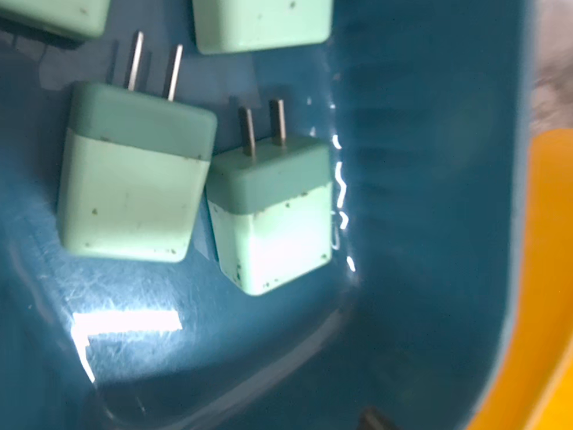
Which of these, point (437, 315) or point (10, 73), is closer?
point (10, 73)

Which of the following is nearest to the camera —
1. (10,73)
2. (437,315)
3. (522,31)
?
(10,73)

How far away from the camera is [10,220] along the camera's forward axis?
10.3 centimetres

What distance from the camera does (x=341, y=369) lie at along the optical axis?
0.186 m

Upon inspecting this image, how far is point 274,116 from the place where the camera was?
15.2 centimetres

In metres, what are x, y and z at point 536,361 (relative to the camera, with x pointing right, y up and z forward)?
(0.104, -0.060, 0.209)

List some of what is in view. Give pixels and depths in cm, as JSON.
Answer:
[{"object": "blue tray", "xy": [418, 30], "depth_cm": 14.0}]

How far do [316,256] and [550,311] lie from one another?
120mm

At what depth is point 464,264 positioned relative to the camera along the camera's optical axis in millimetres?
162

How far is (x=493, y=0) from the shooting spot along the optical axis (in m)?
0.124

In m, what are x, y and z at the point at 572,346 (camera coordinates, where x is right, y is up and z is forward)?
(0.115, -0.051, 0.204)

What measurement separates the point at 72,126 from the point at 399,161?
120 millimetres

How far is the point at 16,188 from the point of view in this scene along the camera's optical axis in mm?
102

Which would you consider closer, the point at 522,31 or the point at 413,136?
the point at 522,31

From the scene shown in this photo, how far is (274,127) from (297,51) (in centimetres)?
2.7

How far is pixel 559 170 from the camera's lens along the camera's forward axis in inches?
9.08

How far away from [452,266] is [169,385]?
0.117m

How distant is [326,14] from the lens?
0.127 meters
